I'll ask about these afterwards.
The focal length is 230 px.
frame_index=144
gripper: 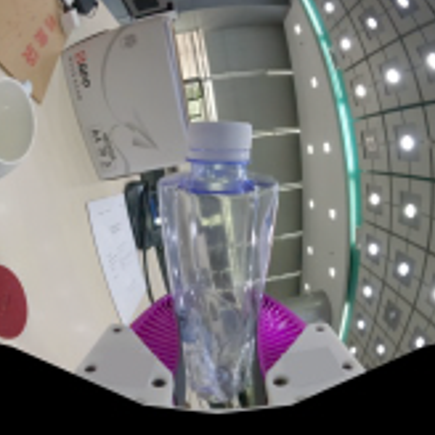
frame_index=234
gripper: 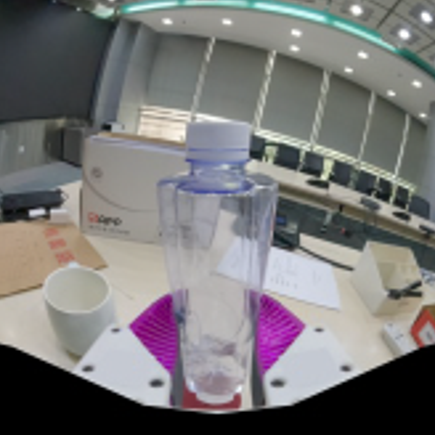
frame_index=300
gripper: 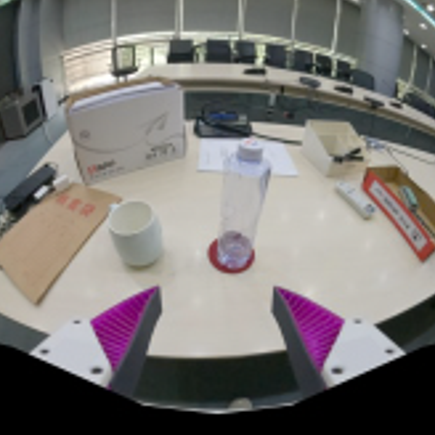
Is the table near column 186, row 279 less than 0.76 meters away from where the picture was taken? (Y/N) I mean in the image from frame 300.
Y
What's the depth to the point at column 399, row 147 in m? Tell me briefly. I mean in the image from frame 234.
Somewhere near 4.51 meters.
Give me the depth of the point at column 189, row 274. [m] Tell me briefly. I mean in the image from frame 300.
0.41 meters, roughly.
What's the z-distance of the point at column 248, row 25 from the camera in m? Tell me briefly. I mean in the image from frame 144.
Roughly 3.78 meters from the viewpoint.
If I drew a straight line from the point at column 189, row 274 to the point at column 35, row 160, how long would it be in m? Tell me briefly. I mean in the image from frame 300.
It comes to 2.77 meters.
